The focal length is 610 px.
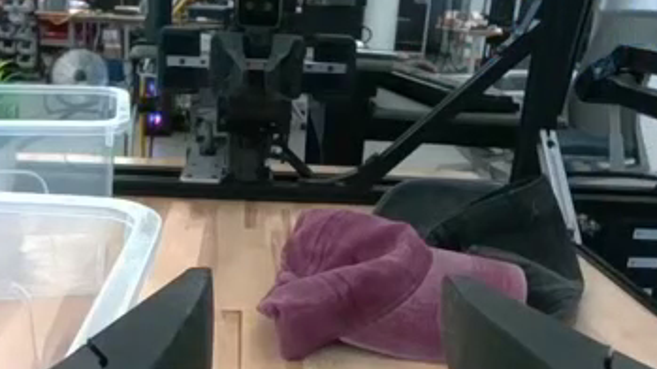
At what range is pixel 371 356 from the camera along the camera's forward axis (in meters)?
0.456

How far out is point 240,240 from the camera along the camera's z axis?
24.72 inches

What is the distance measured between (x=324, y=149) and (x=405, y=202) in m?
0.458

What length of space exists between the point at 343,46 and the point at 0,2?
3.867m

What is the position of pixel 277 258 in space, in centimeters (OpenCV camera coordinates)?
(-5.1, 7.3, 59.7)

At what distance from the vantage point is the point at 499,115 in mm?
837

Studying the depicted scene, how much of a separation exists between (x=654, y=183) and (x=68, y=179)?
76.2cm

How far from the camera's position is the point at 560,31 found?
0.737 meters

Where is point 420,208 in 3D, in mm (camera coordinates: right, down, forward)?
(97, 25, 661)

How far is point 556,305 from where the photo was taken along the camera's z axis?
0.546 m

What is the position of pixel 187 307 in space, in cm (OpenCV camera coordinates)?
(-2.0, 1.7, 8.5)

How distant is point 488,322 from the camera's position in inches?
3.48

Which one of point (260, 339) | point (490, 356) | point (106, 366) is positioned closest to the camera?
point (106, 366)

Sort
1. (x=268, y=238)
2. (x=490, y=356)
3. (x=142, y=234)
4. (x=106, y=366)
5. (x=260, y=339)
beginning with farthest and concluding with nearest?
1. (x=268, y=238)
2. (x=260, y=339)
3. (x=142, y=234)
4. (x=490, y=356)
5. (x=106, y=366)

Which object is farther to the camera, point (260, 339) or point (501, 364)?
point (260, 339)

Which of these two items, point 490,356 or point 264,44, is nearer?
point 490,356

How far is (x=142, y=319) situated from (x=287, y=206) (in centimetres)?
66.3

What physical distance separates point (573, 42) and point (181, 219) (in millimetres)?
500

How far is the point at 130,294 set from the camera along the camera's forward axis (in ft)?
0.664

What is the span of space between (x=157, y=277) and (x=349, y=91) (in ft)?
0.841

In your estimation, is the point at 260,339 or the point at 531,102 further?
the point at 531,102

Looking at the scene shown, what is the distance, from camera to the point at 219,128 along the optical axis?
0.740m

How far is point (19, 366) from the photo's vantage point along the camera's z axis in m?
0.391
